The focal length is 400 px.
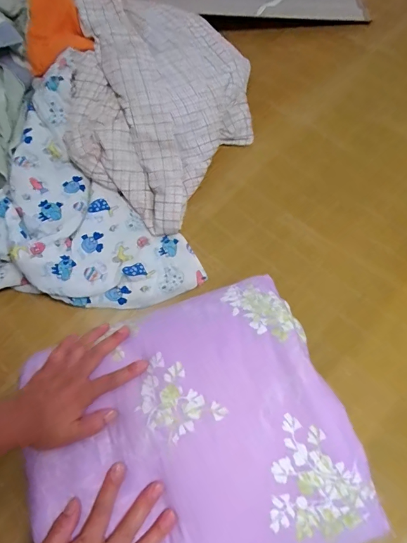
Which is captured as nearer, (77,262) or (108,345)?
(108,345)

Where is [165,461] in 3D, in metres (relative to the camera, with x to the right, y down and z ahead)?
(-0.041, 0.203, 0.428)

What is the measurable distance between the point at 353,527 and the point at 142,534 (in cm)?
22.2

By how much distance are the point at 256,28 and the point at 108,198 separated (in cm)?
55.6

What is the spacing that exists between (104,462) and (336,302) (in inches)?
16.50

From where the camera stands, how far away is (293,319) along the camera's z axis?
1.636 ft

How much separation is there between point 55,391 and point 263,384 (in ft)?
0.797

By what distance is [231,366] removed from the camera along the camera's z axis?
1.514ft

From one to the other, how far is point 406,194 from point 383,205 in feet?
0.156

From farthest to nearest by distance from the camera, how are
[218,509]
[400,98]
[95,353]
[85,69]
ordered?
1. [400,98]
2. [85,69]
3. [95,353]
4. [218,509]

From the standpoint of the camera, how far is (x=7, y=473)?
0.533 m

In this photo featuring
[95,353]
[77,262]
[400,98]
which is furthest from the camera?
[400,98]

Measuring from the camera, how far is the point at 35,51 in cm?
69.7

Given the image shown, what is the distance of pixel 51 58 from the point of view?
723 mm

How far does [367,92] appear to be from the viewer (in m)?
0.772

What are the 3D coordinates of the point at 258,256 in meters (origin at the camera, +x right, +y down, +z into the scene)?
(0.095, -0.026, 0.684)

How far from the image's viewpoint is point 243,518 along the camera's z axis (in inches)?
16.40

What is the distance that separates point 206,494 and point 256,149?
1.898ft

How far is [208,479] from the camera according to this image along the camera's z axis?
0.424m

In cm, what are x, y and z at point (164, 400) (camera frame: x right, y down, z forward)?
(-4.4, 14.6, 45.0)

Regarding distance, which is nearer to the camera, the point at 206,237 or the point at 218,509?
the point at 218,509

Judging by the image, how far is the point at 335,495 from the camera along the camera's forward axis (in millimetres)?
423

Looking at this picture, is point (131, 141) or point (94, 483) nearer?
point (94, 483)
